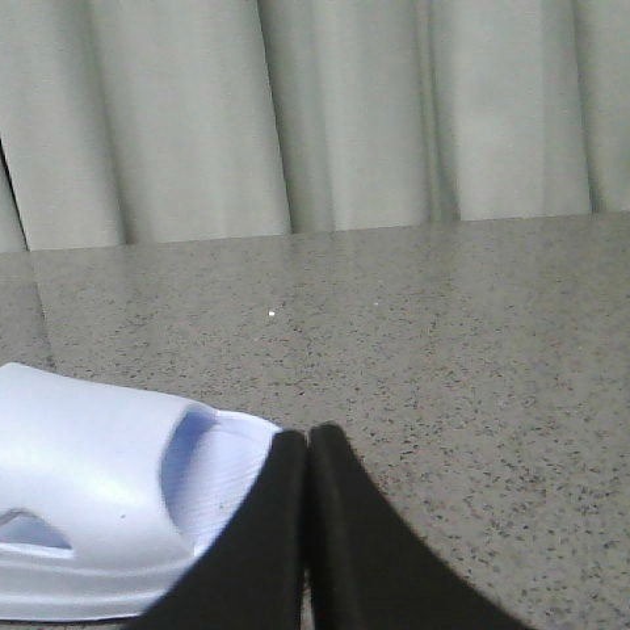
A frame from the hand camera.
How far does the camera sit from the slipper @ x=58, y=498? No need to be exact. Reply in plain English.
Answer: It's about 206 millimeters away.
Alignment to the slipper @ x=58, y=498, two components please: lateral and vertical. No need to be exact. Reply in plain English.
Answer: The offset is 80 millimeters to the left and 60 millimeters down.
